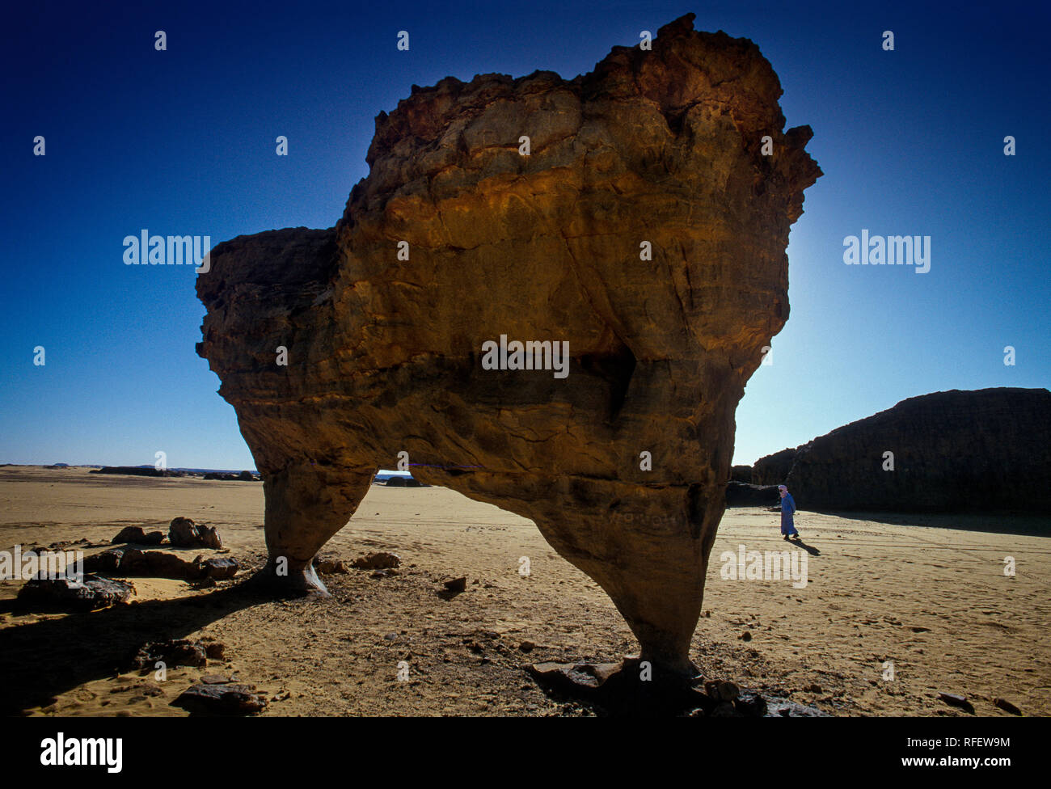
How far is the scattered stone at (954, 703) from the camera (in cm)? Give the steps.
Opposite edges: (938, 694), (974, 708)
Real span ≈ 37.6 cm
Span in the image = sqrt((974 - 938)^2 + (708 - 694)^2) = 39 px
Focal length ≈ 510 px
Depth = focal length * real span / span in the image = 510 * 37.6 / 39 = 491.7 cm
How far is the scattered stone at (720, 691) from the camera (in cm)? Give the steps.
Opposite edges: (704, 689), (739, 692)
Real span ≈ 34.1 cm
Span in the image = sqrt((739 - 704)^2 + (692 - 689)^2) = 35 px
Depth = focal length * real span / span in the image = 510 * 34.1 / 35 = 496.9 cm
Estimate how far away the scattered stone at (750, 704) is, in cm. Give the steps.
Opposite edges: (734, 702), (767, 703)
Real span ≈ 30.1 cm
Span in the image = sqrt((767 - 734)^2 + (703 - 702)^2) = 33 px
Depth = focal length * real span / span in the image = 510 * 30.1 / 33 = 465.2 cm
